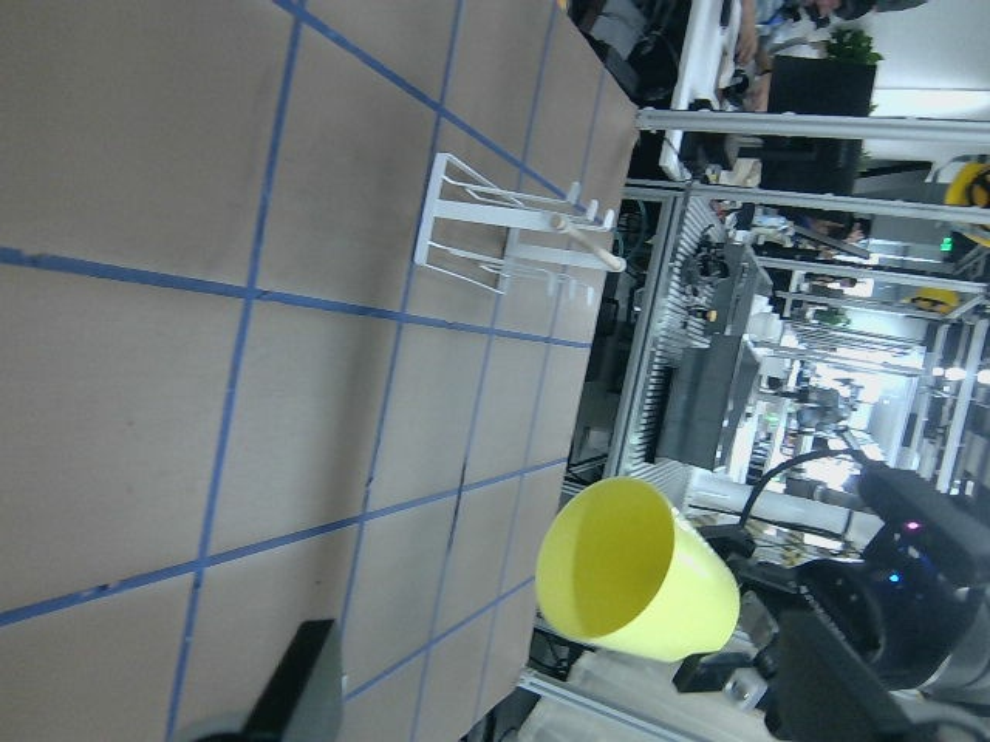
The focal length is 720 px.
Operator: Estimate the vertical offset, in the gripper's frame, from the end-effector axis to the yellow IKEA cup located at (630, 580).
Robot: Down 5.5 cm
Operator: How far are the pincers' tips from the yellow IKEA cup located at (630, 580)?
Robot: About 17.6 cm
